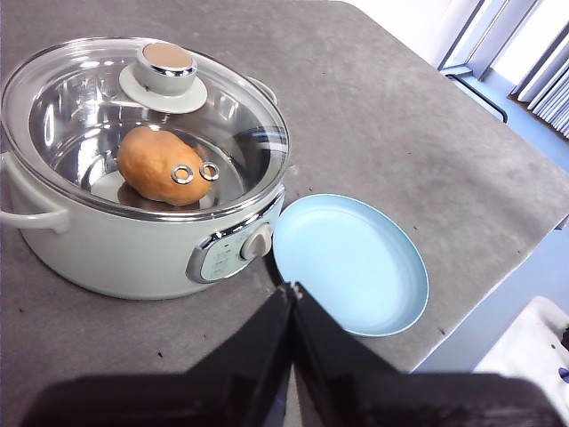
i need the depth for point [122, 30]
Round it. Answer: 69 cm
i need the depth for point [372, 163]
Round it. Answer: 67 cm
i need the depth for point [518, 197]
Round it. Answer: 74 cm
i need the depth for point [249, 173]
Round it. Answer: 44 cm
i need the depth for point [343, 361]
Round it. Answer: 8 cm
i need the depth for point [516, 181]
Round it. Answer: 77 cm
